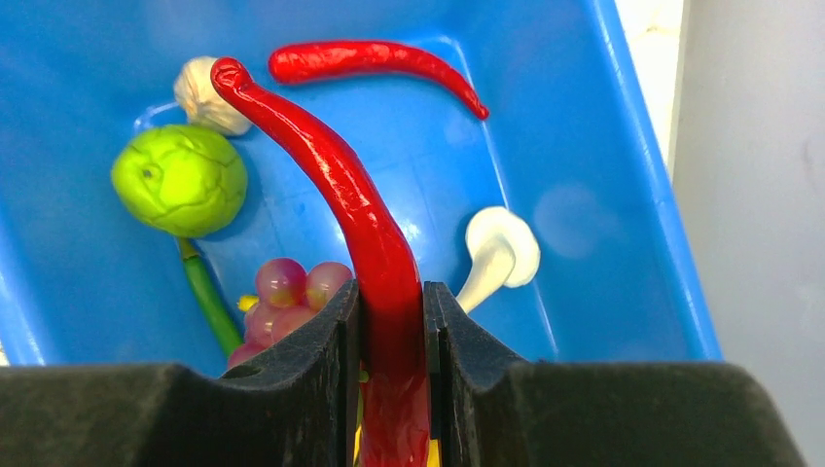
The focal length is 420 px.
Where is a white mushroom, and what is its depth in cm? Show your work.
Position in the image: (502, 245)
Endpoints: (471, 219), (504, 285)
Span in the image = √((504 − 471)² + (285 − 219)²) = 74 px
True span ≈ 5.4 cm
Depth = focal length × true span / span in the image = 420 × 5.4 / 74 = 30.6 cm
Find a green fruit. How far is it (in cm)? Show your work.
Position in the image: (179, 170)
Endpoints: (159, 228), (201, 127)
Span in the image = √((201 − 159)² + (228 − 127)²) = 109 px
True span ≈ 6.1 cm
Depth = focal length × true span / span in the image = 420 × 6.1 / 109 = 23.5 cm
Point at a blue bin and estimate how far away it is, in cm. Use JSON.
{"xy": [559, 161], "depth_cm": 27.7}
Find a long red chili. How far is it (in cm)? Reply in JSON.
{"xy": [313, 60], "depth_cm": 27.6}
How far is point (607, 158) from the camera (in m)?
0.240
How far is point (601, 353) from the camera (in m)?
0.300
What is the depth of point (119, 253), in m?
0.223
